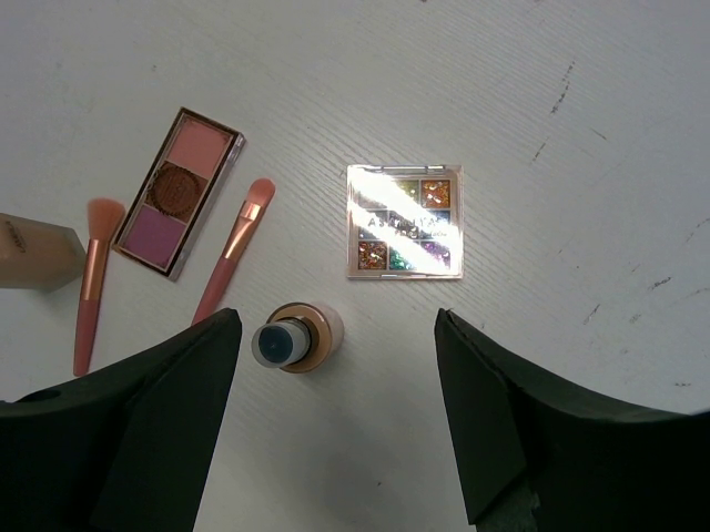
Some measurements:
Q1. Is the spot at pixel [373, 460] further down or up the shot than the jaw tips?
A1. Down.

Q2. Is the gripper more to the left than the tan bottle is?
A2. Nope.

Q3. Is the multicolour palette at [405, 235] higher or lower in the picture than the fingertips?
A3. Higher.

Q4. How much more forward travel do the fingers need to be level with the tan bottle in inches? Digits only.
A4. 3.3

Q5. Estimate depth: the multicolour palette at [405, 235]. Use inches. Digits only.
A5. 10.7

